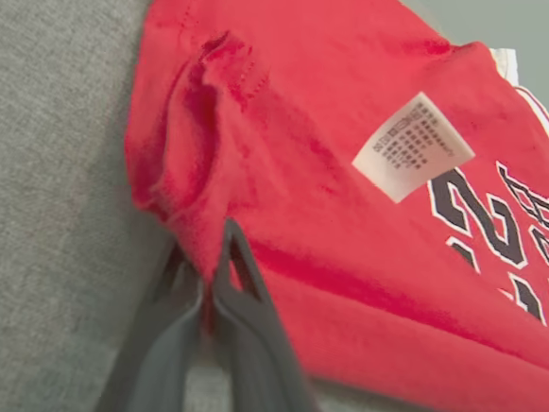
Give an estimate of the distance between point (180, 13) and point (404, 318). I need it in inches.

4.8 inches

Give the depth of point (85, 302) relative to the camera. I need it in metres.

0.101 metres

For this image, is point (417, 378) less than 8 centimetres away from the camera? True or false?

false

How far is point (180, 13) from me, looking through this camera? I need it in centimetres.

15.2 centimetres

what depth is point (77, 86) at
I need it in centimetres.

11.7 centimetres

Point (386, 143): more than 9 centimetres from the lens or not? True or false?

true

